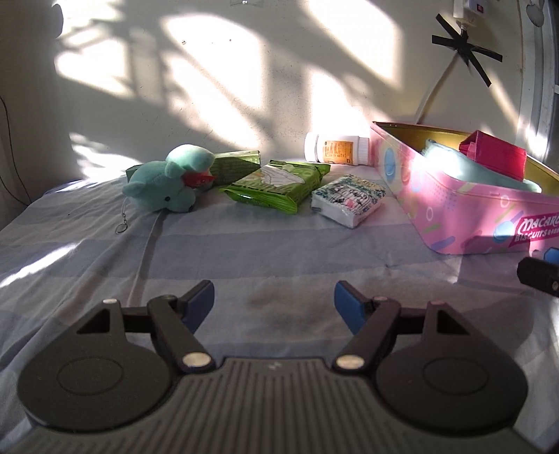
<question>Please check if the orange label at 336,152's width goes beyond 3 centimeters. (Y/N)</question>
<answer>Y</answer>
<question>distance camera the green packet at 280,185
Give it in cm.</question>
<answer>27.7 centimeters</answer>
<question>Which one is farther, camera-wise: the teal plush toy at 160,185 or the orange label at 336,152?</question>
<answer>The orange label</answer>
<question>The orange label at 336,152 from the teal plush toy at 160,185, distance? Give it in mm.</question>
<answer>271 millimeters</answer>
